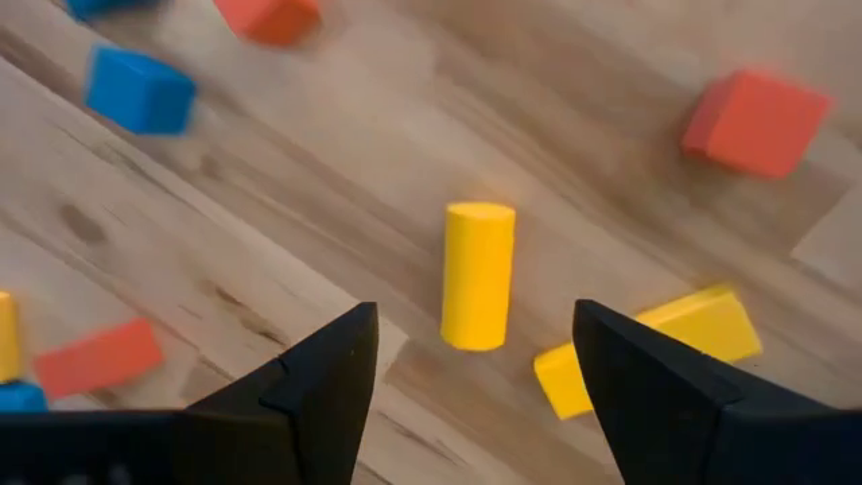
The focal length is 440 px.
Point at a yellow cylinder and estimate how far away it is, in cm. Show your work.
Pixel: (480, 221)
Opposite edges: (444, 274), (510, 278)
Span in pixels = √((510 - 444)² + (278 - 274)²) = 66 px
True span ≈ 2.8 cm
Depth = focal length × true span / span in pixels = 440 × 2.8 / 66 = 18.7 cm
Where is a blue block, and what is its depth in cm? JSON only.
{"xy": [22, 396], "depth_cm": 29.3}
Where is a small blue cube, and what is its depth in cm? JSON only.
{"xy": [142, 93], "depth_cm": 19.8}
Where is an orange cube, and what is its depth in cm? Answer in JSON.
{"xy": [758, 115], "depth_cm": 14.6}
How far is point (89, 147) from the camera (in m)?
0.25
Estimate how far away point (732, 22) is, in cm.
17.2
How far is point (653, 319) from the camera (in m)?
0.19
